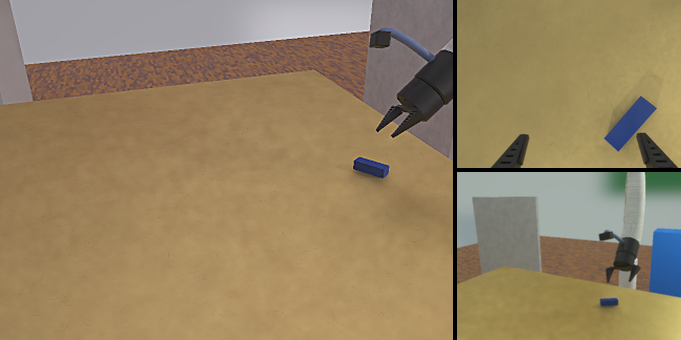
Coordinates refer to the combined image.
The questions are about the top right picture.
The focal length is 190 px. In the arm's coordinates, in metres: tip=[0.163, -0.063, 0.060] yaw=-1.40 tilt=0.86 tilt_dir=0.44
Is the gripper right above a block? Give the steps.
Block: at (630, 123)
Going straight down, the gripper lands at: (604, 129)
Offset right in the image ≈ 0.031 m
Offset up in the image ≈ 0.007 m
Image right, in the arm's axes = (cos(yaw), sin(yaw)) = (cos(-1.40), sin(-1.40)) = (0.170, -0.985)
Image up, in the arm's axes = (-sin(yaw), cos(yaw)) = (0.985, 0.170)
Move = offset right × image right + offset up × image up = 0.031 × (0.170, -0.985) + 0.007 × (0.985, 0.170) = (0.012, -0.029) m
Goal = tip + move = (0.163, -0.063) + (0.012, -0.029) = (0.175, -0.092) m
Distance to move = √(0.012² + (-0.029)²) = 0.031 m
Lined up (within 0.02 m)? 0.031 ≥ 0.02, so no
